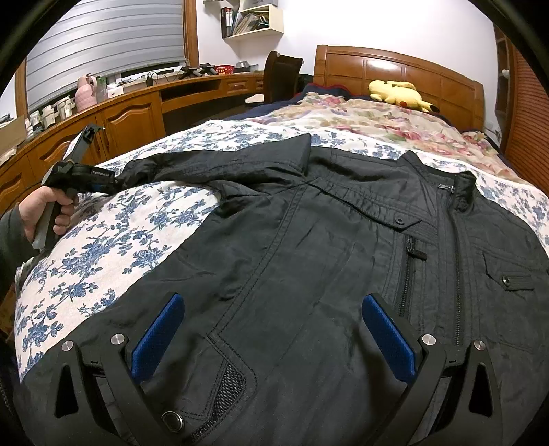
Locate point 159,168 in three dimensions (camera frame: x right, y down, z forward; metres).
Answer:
(-0.225, -0.138, 0.382)

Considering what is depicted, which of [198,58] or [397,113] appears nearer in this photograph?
[397,113]

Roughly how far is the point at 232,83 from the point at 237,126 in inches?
37.82

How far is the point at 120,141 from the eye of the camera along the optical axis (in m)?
0.80

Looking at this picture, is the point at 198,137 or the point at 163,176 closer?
the point at 163,176

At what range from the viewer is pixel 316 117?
0.87m

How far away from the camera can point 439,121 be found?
937 mm

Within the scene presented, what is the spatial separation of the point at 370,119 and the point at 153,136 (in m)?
1.15

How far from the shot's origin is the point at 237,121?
0.81 metres

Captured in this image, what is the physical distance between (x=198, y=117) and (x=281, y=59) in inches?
26.14

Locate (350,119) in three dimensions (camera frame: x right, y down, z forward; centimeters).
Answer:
(36.0, -54.4, 86.1)

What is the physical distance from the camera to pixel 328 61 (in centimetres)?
132.7

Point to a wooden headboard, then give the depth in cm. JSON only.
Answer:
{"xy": [394, 73], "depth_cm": 110.3}

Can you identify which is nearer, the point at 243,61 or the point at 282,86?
the point at 282,86

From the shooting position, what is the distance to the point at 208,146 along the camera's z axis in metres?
0.57

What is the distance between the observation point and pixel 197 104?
120.5 cm

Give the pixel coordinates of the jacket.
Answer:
[308,257]

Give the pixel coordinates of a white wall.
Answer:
(377, 24)

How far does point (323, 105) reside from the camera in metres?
1.11

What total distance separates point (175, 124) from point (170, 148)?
0.77 m

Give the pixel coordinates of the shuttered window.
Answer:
(102, 37)
